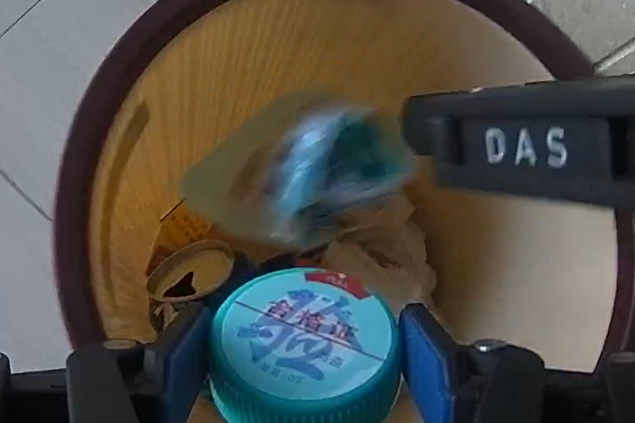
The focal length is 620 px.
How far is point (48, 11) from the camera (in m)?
0.482
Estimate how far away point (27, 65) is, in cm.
46.7
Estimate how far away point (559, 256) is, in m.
0.299
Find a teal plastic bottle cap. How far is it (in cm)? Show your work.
Position in the image: (305, 355)
Edges: (209, 360), (400, 360)
Apparent size = 400 - 209 = 191 px
True size ~ 4.2 cm
Depth = focal length * true size / apparent size = 620 * 4.2 / 191 = 13.6 cm
